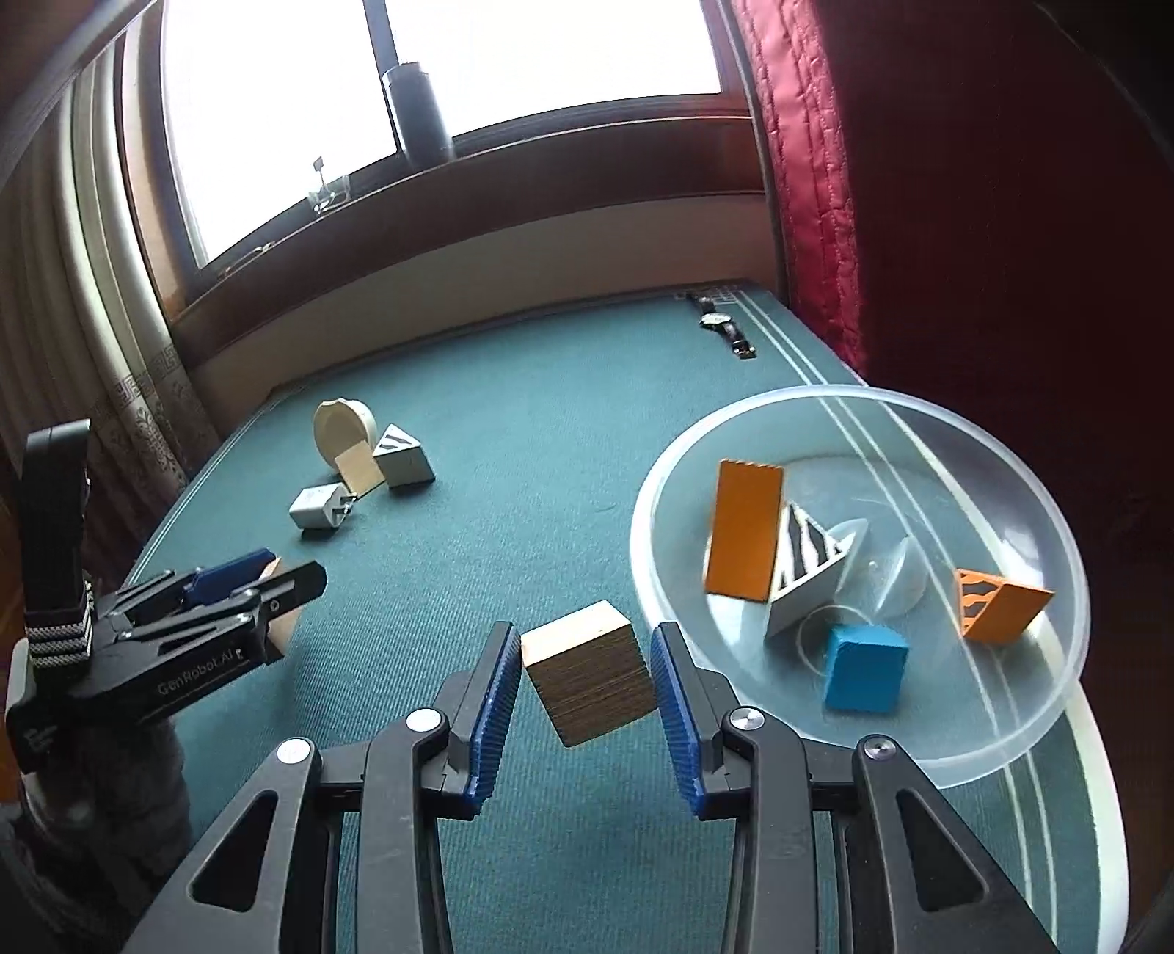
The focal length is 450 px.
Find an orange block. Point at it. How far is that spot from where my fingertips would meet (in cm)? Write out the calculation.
Where the fingertips would meet: pixel (593, 640), depth: about 12.9 cm
Orange block: pixel (748, 505), depth: about 19.0 cm
Forward = object depth - fingertip depth = 19.0 - 12.9 = 6.1 cm
Right of the fingertips: about 6.8 cm
Down from the fingertips: about -4.1 cm
Distance = sqrt(forward^2 + right^2 + down^2) = sqrt(6.1^2 + 6.8^2 + (-4.1)^2) = 10.0 cm
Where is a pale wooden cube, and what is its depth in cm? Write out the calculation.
Location: (585, 664)
Opposite edges: (538, 694), (640, 651)
Size in pixels = sqrt((640 - 538)^2 + (694 - 651)^2) = 111 px
Real size: about 2.8 cm
Depth = focal length * real size / size in pixels = 450 * 2.8 / 111 = 11.4 cm
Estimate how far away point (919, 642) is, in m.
0.153
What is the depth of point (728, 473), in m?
0.194
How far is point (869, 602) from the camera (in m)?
0.173
